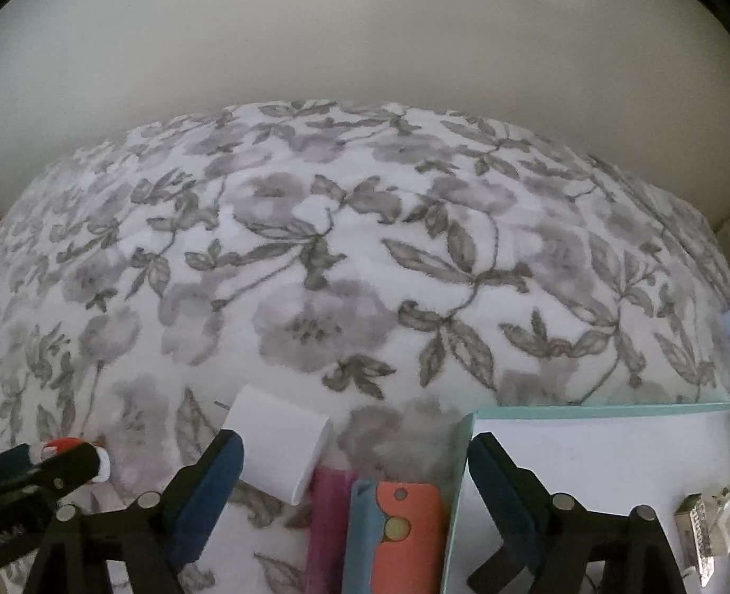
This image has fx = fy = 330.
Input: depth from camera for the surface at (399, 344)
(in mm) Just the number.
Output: 166
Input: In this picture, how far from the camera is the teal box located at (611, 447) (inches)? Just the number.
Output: 5.0
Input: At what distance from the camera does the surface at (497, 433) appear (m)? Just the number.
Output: 0.137
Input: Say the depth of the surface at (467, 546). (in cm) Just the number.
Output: 10.9
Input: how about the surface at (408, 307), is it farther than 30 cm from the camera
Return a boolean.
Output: false
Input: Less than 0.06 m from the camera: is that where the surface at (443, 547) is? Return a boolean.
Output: false
